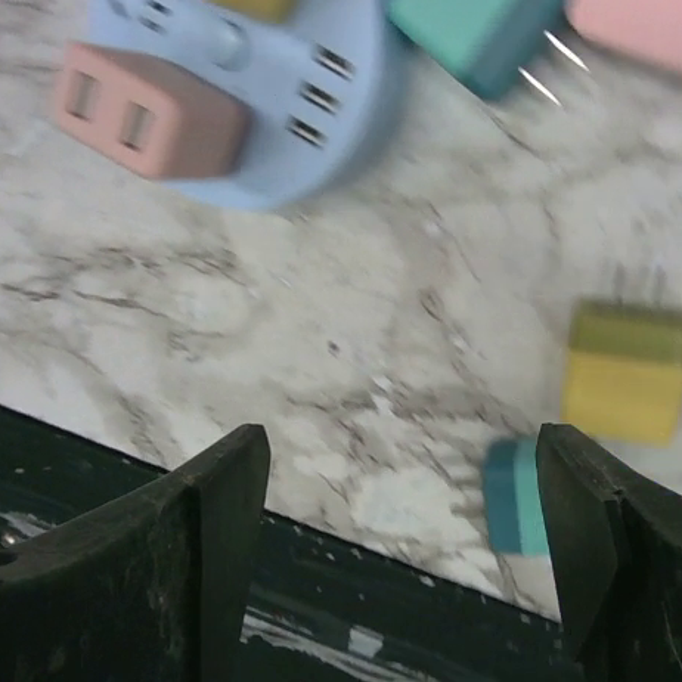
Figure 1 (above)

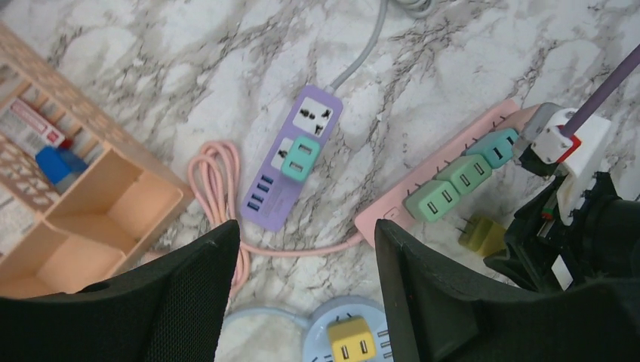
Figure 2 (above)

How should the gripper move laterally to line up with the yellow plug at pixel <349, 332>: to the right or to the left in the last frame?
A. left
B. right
B
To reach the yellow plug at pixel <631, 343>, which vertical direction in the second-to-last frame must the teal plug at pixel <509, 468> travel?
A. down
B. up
B
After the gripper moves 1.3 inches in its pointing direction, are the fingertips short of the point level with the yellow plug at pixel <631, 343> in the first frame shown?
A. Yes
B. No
A
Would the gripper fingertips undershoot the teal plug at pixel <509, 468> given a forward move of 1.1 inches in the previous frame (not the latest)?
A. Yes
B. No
A
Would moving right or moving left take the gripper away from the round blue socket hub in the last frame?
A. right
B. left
B
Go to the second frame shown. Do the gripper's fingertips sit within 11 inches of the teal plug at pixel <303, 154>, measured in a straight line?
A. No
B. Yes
B
